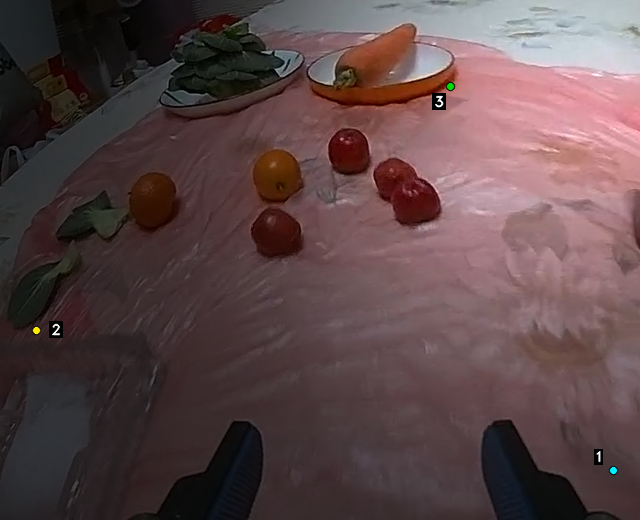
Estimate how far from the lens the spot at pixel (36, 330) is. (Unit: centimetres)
32.7 centimeters.
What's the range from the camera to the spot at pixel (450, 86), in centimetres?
49.9 centimeters.
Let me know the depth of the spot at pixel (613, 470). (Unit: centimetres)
16.6 centimeters.
